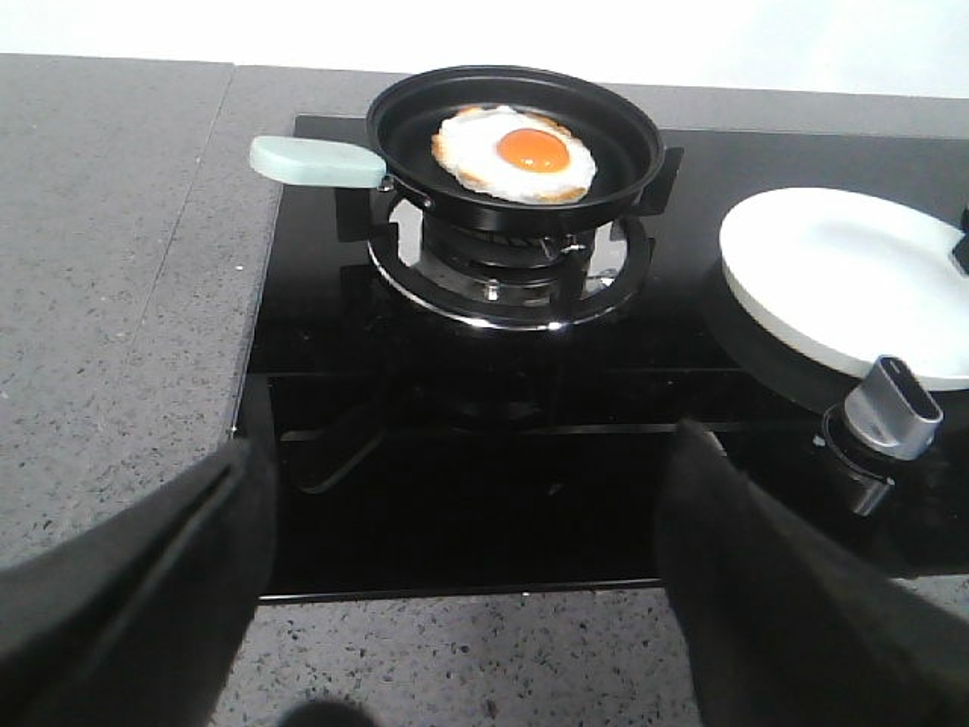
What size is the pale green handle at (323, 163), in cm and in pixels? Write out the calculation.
Real span ≈ 6.1 cm
Edges: (251, 156), (385, 170)
Span in the image = √((385 - 251)² + (170 - 156)²) = 135 px
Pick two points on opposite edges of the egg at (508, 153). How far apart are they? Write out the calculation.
Real span ≈ 9.5 cm
Edges: (437, 132), (591, 179)
Span in the image = √((591 - 437)² + (179 - 132)²) = 161 px
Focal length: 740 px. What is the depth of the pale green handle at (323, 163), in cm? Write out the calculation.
Distance = focal length · real span / span in the image = 740 · 6.1 / 135 = 33.4 cm
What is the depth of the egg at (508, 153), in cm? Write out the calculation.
Distance = focal length · real span / span in the image = 740 · 9.5 / 161 = 43.7 cm
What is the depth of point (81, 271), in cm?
42.8
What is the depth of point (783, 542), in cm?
8.4
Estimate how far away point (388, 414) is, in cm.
36.1
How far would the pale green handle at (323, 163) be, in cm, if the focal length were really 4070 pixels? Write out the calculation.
Distance = focal length · real span / span in the image = 4070 · 6.1 / 135 = 183.9 cm
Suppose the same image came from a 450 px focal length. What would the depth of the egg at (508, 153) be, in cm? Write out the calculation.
Distance = focal length · real span / span in the image = 450 · 9.5 / 161 = 26.6 cm
